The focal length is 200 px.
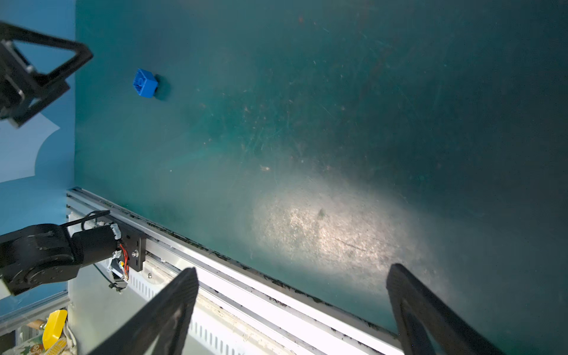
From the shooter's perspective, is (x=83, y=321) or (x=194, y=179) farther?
(x=83, y=321)

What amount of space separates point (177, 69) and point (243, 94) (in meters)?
0.141

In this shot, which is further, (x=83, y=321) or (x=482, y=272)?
(x=83, y=321)

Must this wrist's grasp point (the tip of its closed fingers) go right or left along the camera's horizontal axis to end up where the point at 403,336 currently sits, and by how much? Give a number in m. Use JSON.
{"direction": "right", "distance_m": 0.051}

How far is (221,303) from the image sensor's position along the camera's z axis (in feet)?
0.922

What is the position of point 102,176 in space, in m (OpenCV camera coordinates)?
(-0.412, 0.026, 0.452)

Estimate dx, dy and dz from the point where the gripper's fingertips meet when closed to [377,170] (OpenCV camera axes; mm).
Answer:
(86, -45, 91)

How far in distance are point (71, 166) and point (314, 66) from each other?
72.8cm

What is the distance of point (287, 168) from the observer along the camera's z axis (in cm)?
22.9

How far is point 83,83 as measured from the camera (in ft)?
1.603

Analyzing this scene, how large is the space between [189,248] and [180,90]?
231 mm

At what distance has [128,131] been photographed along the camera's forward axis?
0.393 meters

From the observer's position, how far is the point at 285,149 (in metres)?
0.230

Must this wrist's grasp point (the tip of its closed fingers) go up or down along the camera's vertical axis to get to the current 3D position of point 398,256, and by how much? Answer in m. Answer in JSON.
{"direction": "down", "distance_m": 0.027}

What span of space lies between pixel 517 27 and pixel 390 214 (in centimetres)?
15.4

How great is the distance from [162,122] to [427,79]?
367 millimetres

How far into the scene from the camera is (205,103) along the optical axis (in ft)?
0.942

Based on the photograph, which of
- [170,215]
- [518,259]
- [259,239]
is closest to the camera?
[518,259]

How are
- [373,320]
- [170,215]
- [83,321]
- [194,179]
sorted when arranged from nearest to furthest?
[373,320] < [194,179] < [170,215] < [83,321]

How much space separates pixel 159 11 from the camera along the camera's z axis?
0.333 m

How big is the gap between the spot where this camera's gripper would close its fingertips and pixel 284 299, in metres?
0.169

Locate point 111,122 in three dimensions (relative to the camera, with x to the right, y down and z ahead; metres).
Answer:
(-0.367, -0.082, 0.424)

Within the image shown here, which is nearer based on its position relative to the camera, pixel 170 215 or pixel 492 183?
pixel 492 183

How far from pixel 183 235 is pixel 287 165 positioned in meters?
0.218

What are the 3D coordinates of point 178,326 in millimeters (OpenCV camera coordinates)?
(-44, 63, 83)

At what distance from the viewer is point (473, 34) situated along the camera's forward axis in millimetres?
151

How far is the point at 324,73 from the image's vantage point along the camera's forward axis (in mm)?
206
